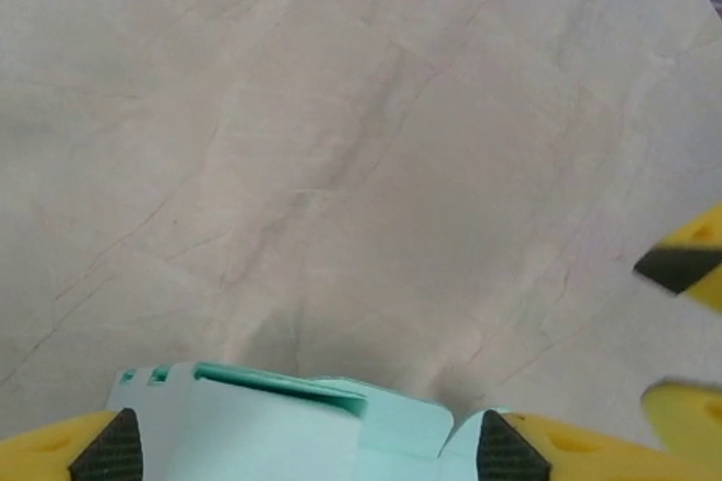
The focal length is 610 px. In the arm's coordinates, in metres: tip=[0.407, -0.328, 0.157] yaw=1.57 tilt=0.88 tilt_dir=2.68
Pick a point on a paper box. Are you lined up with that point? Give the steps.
Paper box: at (283, 477)
Where the gripper would land if lowered straight down: (230, 436)
Offset right in the image ≈ 0.012 m
Offset up in the image ≈ -0.008 m
Image right, in the arm's axes = (cos(yaw), sin(yaw)) = (cos(1.57), sin(1.57)) = (0.001, 1.000)
Image up, in the arm's axes = (-sin(yaw), cos(yaw)) = (-1.000, 0.001)
Move = offset right × image right + offset up × image up = 0.012 × (0.001, 1.000) + (-0.008) × (-1.000, 0.001) = (0.008, 0.012) m
Goal = tip + move = (0.407, -0.328) + (0.008, 0.012) = (0.415, -0.316) m
Length of the move = √(0.008² + 0.012²) = 0.014 m
Lined up (within 0.02 m)? 0.014 < 0.02, so yes
